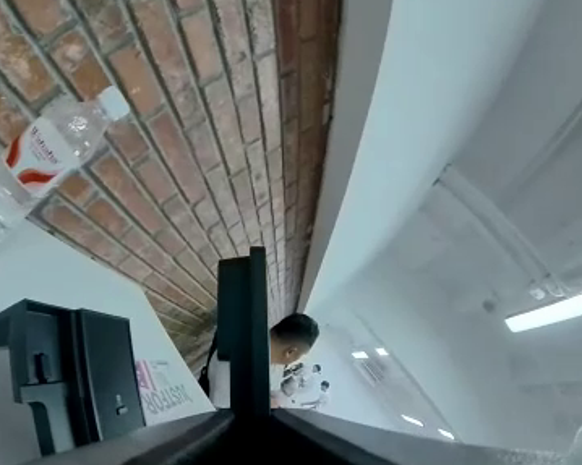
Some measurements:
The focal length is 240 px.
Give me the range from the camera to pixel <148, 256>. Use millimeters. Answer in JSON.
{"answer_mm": 564}
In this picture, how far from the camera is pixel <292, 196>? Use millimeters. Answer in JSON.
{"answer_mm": 905}
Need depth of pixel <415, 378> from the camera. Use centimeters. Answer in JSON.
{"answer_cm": 267}
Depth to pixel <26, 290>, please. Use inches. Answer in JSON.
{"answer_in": 8}
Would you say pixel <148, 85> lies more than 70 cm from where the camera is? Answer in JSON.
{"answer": false}
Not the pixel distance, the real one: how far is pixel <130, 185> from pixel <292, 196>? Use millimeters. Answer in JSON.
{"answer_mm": 579}
